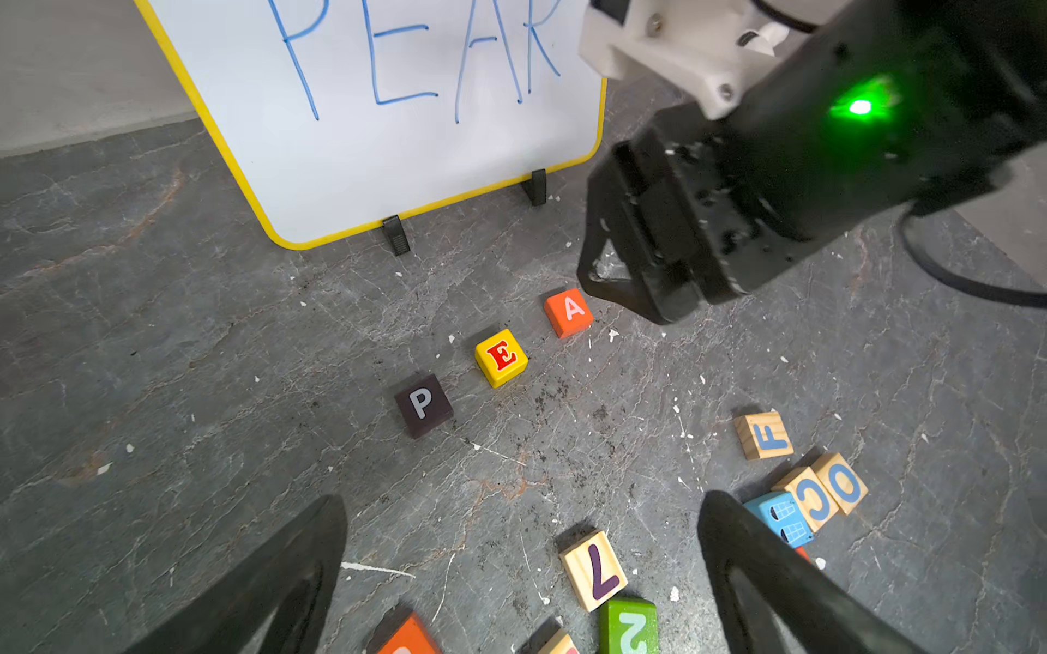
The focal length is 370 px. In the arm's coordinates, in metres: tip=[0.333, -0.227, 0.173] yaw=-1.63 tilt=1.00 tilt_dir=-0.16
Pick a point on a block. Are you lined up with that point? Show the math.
Block: at (569, 311)
Where the gripper would land, going straight down: (486, 529)
Gap right in the picture ≈ 0.058 m
Gap up in the picture ≈ 0.143 m
Picture right, in the arm's axes = (cos(yaw), sin(yaw)) = (cos(-1.63), sin(-1.63)) = (-0.059, -0.998)
Picture up, in the arm's axes = (-sin(yaw), cos(yaw)) = (0.998, -0.059)
Move = gap right * picture right + gap up * picture up = 0.058 * (-0.059, -0.998) + 0.143 * (0.998, -0.059) = (0.139, -0.066) m
New position = tip + move = (0.333, -0.227) + (0.139, -0.066) = (0.472, -0.293) m
Length of the move = sqrt(0.139^2 + (-0.066)^2) = 0.154 m
Lined up (within 0.02 m)? 0.154 >= 0.02, so no
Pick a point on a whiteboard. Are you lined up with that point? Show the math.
Whiteboard: at (397, 157)
Where the gripper would land, going straight down: (486, 529)
Gap right in the picture ≈ -0.082 m
Gap up in the picture ≈ 0.230 m
Picture right, in the arm's axes = (cos(yaw), sin(yaw)) = (cos(-1.63), sin(-1.63)) = (-0.059, -0.998)
Picture up, in the arm's axes = (-sin(yaw), cos(yaw)) = (0.998, -0.059)
Move = gap right * picture right + gap up * picture up = -0.082 * (-0.059, -0.998) + 0.230 * (0.998, -0.059) = (0.234, 0.068) m
New position = tip + move = (0.333, -0.227) + (0.234, 0.068) = (0.567, -0.159) m
Length of the move = sqrt(0.234^2 + 0.068^2) = 0.244 m
Lined up (within 0.02 m)? 0.244 >= 0.02, so no
